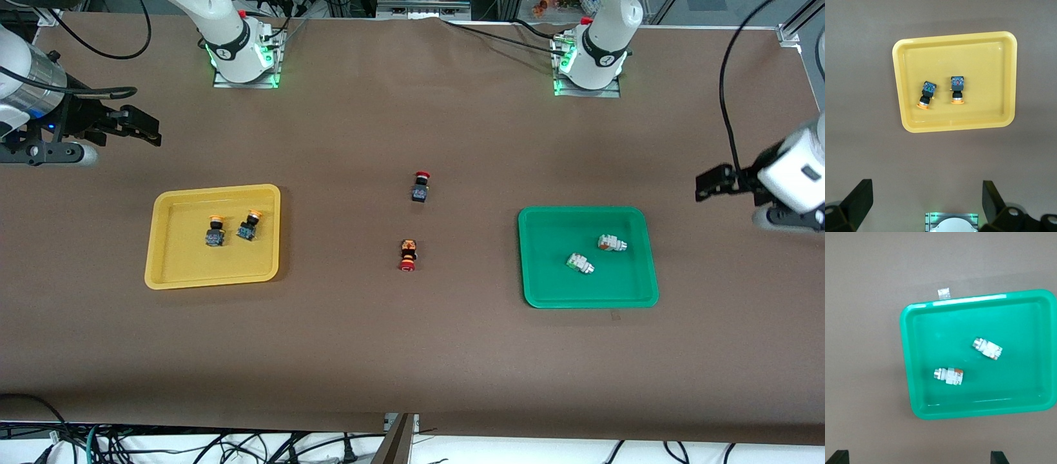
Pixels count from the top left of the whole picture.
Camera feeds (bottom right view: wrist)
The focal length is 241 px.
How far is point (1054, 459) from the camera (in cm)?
60.0
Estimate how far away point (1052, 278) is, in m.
0.505
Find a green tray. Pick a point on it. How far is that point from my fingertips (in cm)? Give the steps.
Where the fingertips would meet: pixel (920, 456), depth: about 16.4 cm
Green tray: pixel (921, 325), depth: about 54.8 cm
Ahead = object depth - fingertip depth = 54.8 - 16.4 = 38.4 cm
Right of the fingertips: about -2.2 cm
Down from the fingertips: about -15.4 cm
Straight-line distance = sqrt(ahead^2 + right^2 + down^2) = sqrt(38.4^2 + (-2.2)^2 + (-15.4)^2) = 41.4 cm
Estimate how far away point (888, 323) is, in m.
0.549
